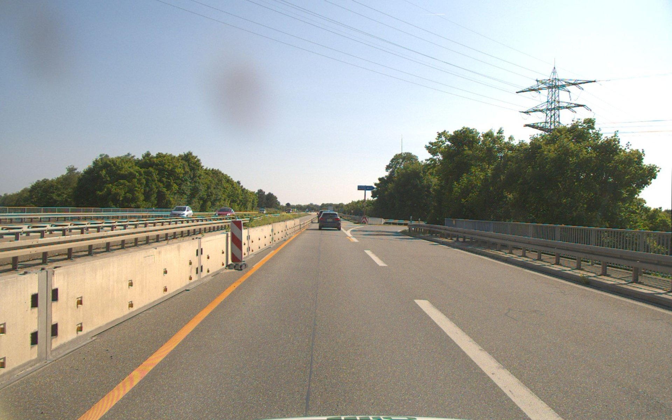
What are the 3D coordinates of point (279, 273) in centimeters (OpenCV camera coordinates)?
(-146, 150, 1332)

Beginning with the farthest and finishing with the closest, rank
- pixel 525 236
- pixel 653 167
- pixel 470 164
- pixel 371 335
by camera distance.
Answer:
1. pixel 470 164
2. pixel 653 167
3. pixel 525 236
4. pixel 371 335

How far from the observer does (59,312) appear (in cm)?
578

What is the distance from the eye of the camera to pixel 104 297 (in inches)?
270

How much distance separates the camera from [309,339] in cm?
679

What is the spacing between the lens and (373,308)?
8853 mm

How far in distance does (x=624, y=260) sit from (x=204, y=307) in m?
8.59

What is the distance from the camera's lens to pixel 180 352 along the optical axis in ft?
19.8

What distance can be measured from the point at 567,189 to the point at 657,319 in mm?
22872

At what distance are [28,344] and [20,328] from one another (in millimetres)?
205

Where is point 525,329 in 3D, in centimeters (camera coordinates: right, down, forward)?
(241, 153, 737)

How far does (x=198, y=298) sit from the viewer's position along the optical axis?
9644mm

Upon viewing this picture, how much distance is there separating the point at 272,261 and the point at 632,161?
17.9 m

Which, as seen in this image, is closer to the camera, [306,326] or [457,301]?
[306,326]

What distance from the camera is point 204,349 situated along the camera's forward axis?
6.14m

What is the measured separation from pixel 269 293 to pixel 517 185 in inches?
772

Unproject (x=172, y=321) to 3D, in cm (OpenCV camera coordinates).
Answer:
(-229, 148, 765)

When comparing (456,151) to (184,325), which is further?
(456,151)

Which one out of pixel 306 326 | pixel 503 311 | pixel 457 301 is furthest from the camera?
pixel 457 301

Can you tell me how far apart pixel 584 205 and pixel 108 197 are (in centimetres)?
6159

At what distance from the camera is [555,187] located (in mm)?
25169

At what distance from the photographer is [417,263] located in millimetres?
16543

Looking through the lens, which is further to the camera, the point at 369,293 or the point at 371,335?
the point at 369,293
